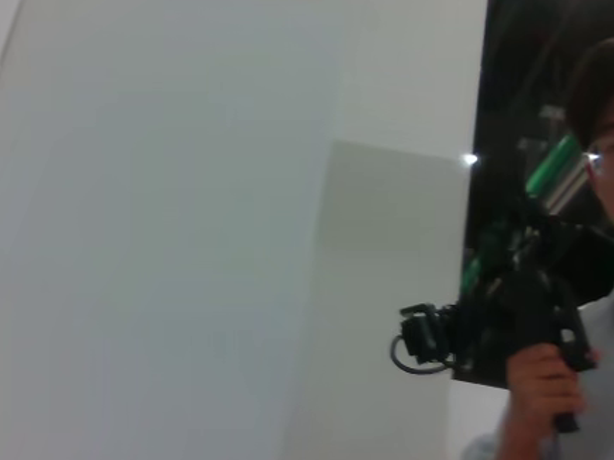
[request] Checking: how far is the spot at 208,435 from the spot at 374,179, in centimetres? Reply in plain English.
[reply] Straight-line distance, the spot at 208,435 to the spot at 374,179: 128.9 cm.
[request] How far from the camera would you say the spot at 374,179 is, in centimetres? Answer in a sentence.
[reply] The distance between the lens and the spot at 374,179 is 203.7 cm.
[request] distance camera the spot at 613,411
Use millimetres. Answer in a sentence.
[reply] From the viewpoint of this photo, the spot at 613,411 is 1037 mm away.
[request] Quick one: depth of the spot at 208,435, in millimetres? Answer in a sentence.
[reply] Relative to the camera, the spot at 208,435 sits at a depth of 812 mm.
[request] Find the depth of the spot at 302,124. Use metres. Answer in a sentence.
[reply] The distance from the camera to the spot at 302,124 is 0.957 m.
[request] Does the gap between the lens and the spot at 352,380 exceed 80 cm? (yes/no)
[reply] yes
